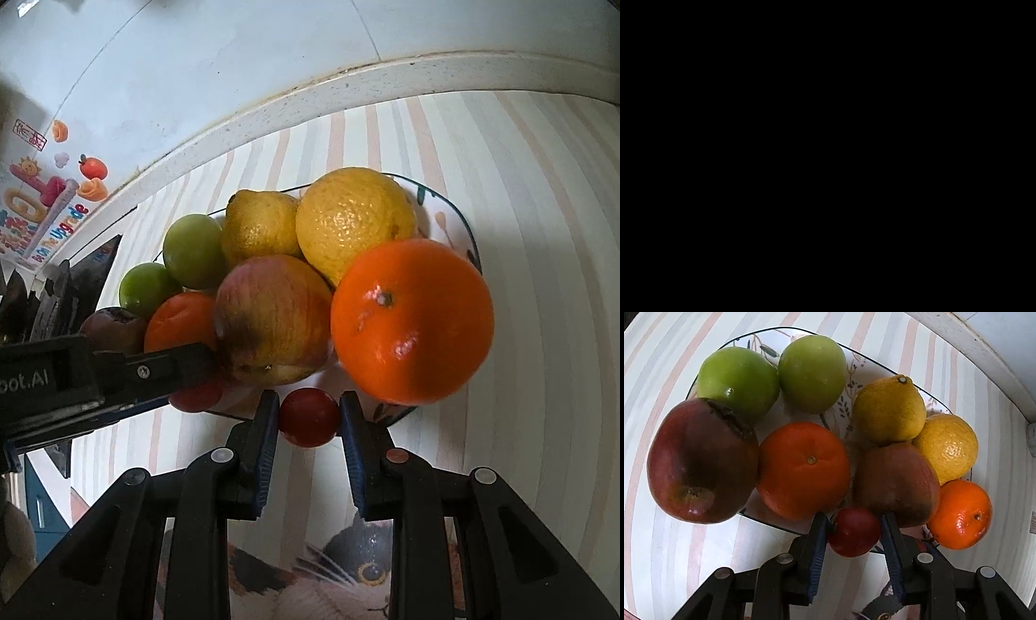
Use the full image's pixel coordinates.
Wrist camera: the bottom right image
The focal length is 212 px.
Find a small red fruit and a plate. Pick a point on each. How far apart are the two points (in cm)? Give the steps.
Small red fruit: pixel (853, 531), depth ≈ 11.0 cm
Plate: pixel (932, 401), depth ≈ 20.1 cm
Gap in the image plane ≈ 13.0 cm
Depth gap = 20.1 − 11.0 = 9.1 cm
Total distance = √(gap in the image plane² + depth gap²) = √(13.0² + 9.1²) = 15.9 cm
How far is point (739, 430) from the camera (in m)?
0.09
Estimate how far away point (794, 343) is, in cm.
12.6
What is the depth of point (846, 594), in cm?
17.3
